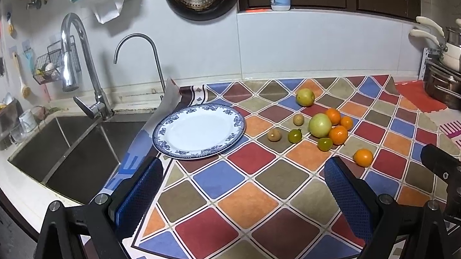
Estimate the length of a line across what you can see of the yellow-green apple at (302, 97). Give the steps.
Real span: about 5.2 cm
Endpoints: (295, 97), (315, 97)
Span in the image = 315 - 295 = 20 px
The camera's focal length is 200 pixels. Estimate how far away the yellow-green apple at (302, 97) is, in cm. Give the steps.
Distance = focal length * real span / span in the image = 200 * 5.2 / 20 = 52.0 cm
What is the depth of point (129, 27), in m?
0.528
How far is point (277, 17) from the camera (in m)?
0.513
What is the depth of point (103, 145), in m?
0.443
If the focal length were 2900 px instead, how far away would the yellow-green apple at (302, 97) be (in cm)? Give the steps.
Distance = focal length * real span / span in the image = 2900 * 5.2 / 20 = 754.0 cm
